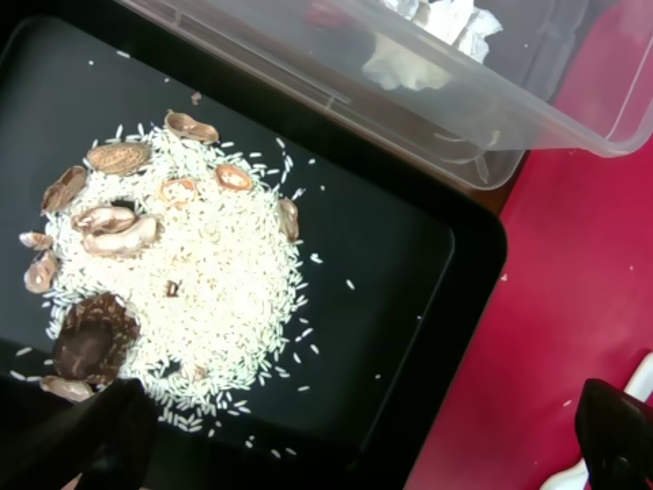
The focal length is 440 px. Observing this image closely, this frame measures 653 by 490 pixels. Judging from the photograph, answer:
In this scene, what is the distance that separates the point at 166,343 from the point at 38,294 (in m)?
0.06

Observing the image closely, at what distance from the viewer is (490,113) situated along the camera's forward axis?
0.626 feet

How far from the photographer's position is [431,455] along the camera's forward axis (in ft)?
0.90

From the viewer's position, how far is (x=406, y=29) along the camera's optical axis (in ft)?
0.47

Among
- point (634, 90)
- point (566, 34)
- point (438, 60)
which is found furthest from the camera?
point (566, 34)

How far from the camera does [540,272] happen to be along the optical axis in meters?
0.28

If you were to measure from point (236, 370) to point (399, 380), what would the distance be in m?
0.10

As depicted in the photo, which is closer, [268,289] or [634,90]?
[634,90]

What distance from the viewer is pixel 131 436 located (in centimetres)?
9.1

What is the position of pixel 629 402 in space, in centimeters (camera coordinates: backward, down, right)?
(-7.4, 2.8, 5.4)

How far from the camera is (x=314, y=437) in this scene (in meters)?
0.26

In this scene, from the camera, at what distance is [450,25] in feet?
0.69

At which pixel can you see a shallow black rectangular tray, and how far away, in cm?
(393, 259), 25.7 cm

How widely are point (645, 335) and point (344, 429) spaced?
0.757ft

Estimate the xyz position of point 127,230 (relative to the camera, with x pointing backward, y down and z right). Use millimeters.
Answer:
(-222, -7, -96)

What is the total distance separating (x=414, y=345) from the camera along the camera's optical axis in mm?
263

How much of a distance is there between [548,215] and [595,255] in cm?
4.8

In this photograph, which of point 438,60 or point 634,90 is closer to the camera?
point 438,60
